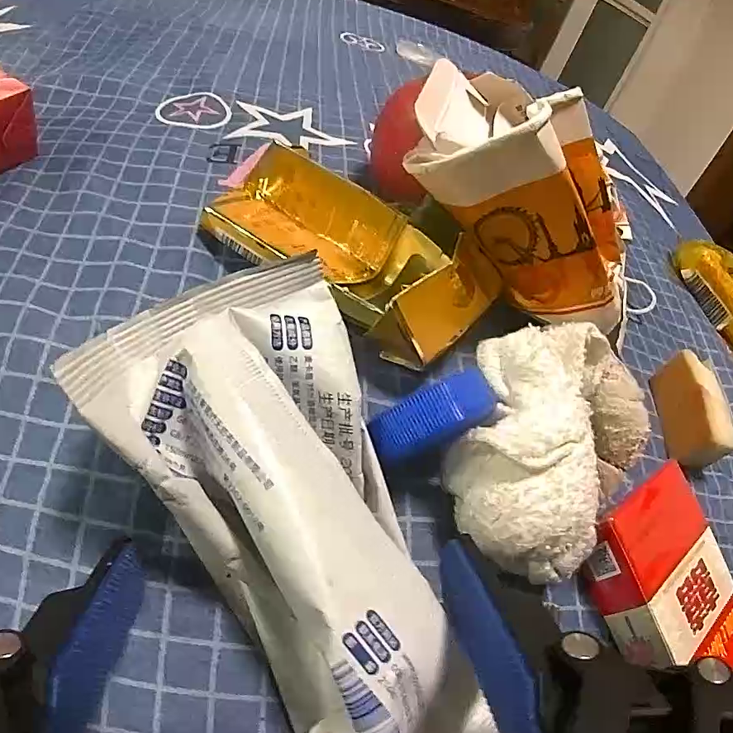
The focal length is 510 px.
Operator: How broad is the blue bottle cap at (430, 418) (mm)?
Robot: Around 16mm, I'd say.
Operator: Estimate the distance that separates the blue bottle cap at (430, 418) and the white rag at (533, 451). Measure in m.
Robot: They're about 0.028m apart.
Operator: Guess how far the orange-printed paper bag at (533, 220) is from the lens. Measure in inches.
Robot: Somewhere near 5.6in.
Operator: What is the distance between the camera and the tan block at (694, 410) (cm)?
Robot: Its depth is about 16.8cm.
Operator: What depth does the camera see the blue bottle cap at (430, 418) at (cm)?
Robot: It's 12.1cm away.
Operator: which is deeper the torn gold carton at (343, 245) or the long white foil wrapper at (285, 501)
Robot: Looks like the torn gold carton.
